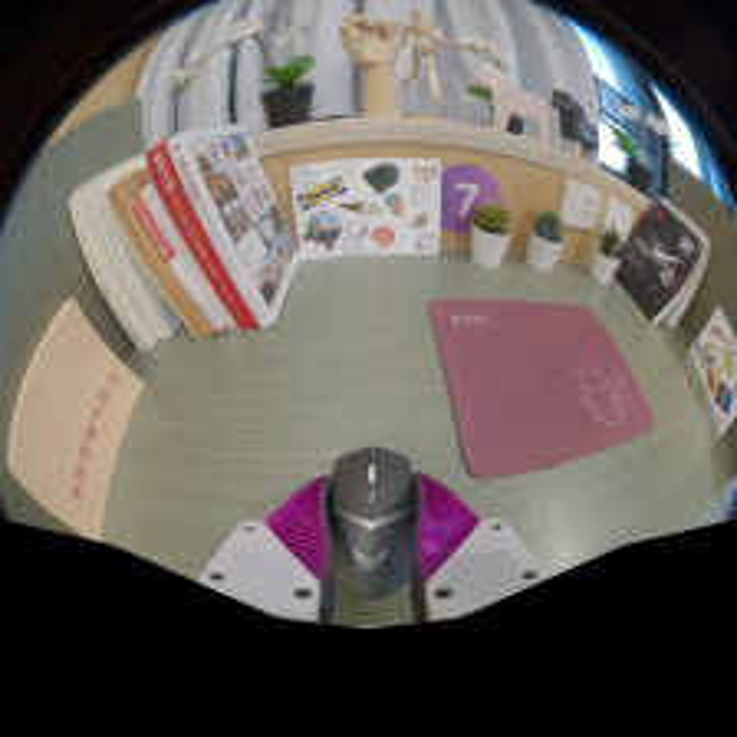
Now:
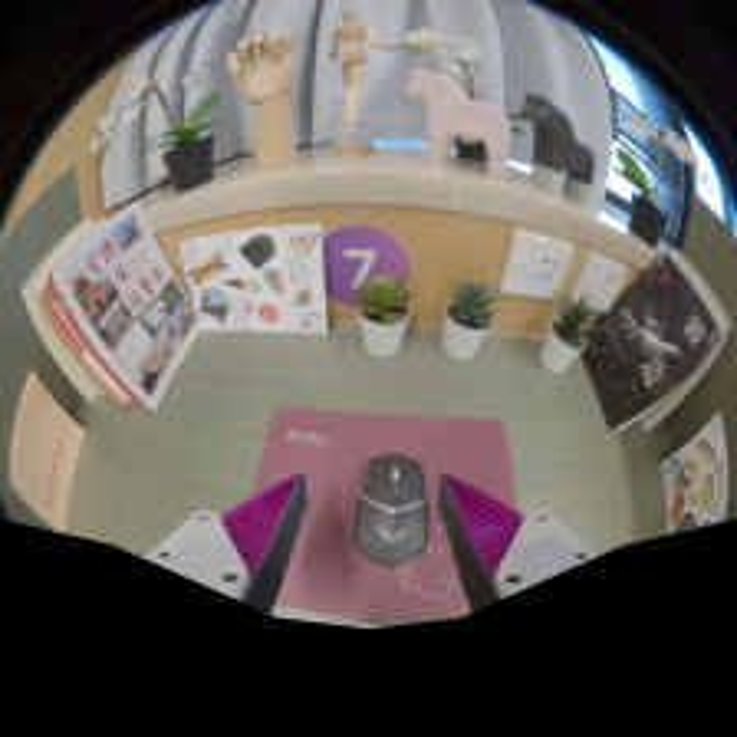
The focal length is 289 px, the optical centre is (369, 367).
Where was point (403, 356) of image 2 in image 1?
[504, 268]
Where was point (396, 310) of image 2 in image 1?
[500, 230]
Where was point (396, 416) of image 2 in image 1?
[526, 302]
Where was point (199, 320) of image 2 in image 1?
[300, 249]
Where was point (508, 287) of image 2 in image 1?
[564, 219]
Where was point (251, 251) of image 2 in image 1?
[375, 177]
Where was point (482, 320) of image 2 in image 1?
[557, 238]
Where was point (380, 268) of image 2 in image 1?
[481, 199]
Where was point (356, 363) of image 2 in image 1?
[475, 272]
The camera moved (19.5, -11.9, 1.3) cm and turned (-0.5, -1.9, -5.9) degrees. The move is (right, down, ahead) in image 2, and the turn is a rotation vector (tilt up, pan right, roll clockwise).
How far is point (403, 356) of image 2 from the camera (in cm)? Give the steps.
In image 1: (504, 268)
Lens distortion: too large to triangulate
Estimated depth ≈ 37.0 cm
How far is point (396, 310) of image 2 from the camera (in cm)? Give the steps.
In image 1: (500, 230)
Lens distortion: too large to triangulate
Estimated depth ≈ 33.4 cm
